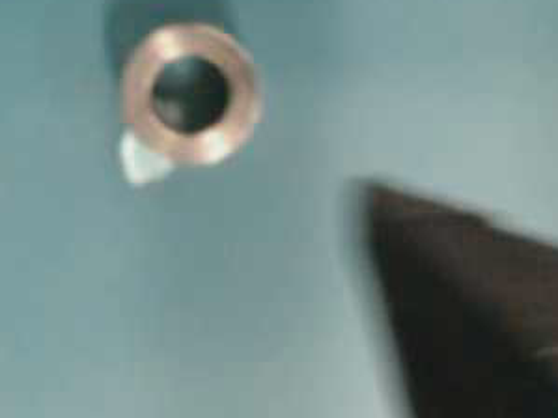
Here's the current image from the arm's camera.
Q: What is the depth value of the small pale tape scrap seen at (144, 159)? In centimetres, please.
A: About 20.6 centimetres
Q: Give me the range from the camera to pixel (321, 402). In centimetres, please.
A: About 21.8 centimetres
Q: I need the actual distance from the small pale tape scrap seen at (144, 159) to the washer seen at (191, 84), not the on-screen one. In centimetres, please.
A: About 1.6 centimetres
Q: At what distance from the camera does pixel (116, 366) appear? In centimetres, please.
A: About 21.4 centimetres
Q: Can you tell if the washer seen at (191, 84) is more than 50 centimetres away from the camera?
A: Nope
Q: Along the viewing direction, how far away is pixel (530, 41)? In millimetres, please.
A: About 208 millimetres
